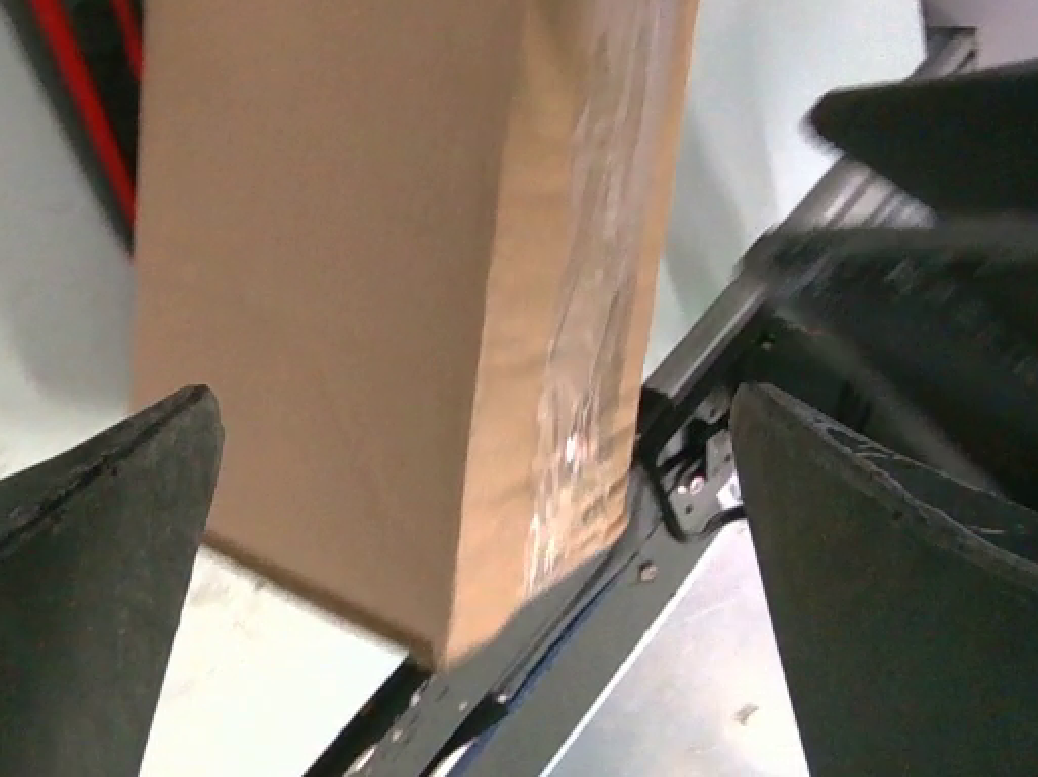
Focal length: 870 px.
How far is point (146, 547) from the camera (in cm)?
11.5
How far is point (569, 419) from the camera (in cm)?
22.1
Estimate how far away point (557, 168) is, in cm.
19.1
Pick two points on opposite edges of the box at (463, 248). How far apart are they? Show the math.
Real span: about 13.8 cm
Edge pixels: (138, 232), (656, 259)
Span in the image = sqrt((656 - 138)^2 + (259 - 232)^2) = 519 px
